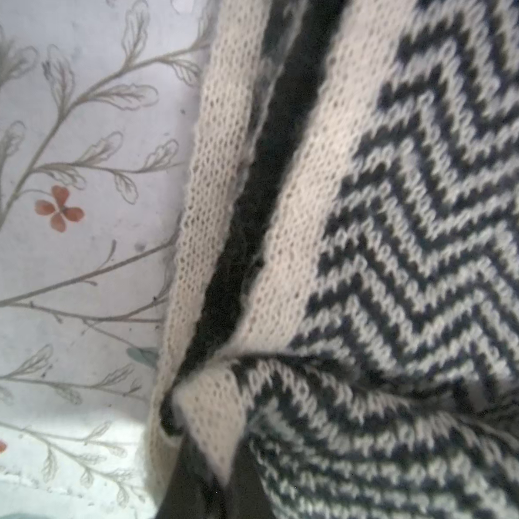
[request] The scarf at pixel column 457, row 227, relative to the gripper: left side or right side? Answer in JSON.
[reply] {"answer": "right"}
